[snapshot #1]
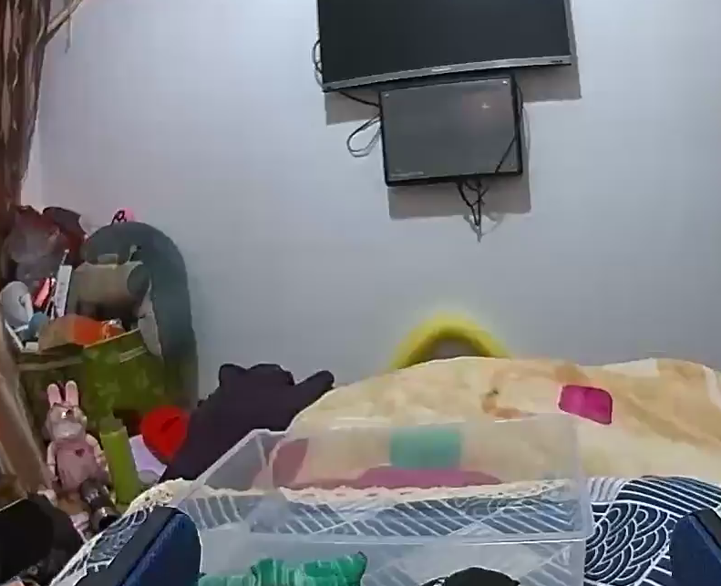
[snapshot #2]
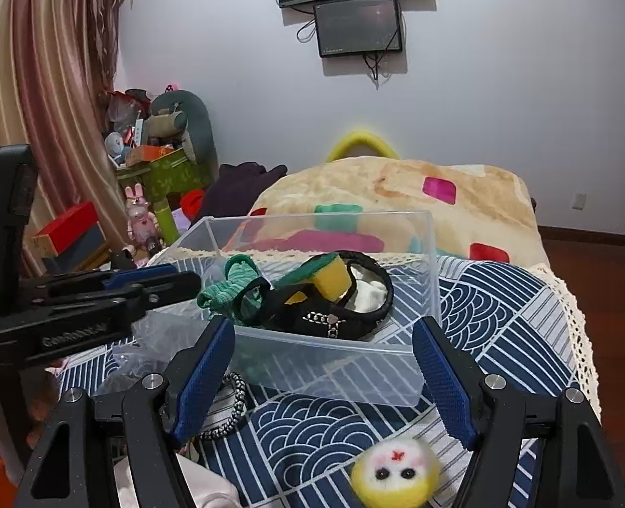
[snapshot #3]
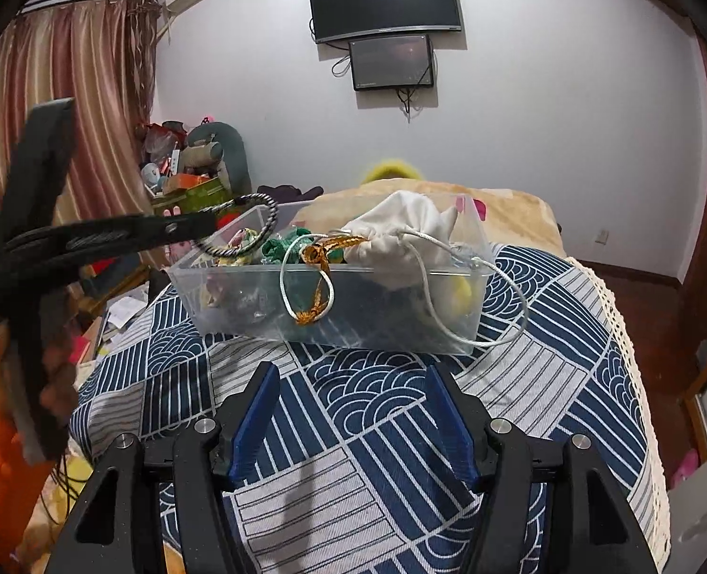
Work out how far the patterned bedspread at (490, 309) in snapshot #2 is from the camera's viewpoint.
0.21 m

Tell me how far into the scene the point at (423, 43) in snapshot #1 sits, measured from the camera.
1.51 m

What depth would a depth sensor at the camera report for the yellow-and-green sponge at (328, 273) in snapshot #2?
0.22 m

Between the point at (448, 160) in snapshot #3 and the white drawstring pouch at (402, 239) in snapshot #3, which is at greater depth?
the point at (448, 160) in snapshot #3

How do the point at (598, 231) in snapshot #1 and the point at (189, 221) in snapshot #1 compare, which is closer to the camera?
the point at (598, 231) in snapshot #1

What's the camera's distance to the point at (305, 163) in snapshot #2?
1.63 m

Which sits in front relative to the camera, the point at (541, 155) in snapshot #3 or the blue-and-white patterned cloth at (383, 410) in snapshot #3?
the blue-and-white patterned cloth at (383, 410) in snapshot #3

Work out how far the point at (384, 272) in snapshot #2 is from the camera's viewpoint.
0.26 m

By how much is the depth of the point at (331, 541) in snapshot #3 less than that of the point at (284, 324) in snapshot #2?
0.11 m

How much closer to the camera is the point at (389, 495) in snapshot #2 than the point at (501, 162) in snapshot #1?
1.38 m

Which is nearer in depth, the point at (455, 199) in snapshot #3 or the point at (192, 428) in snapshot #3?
the point at (192, 428) in snapshot #3

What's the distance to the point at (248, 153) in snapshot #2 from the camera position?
1.69 m

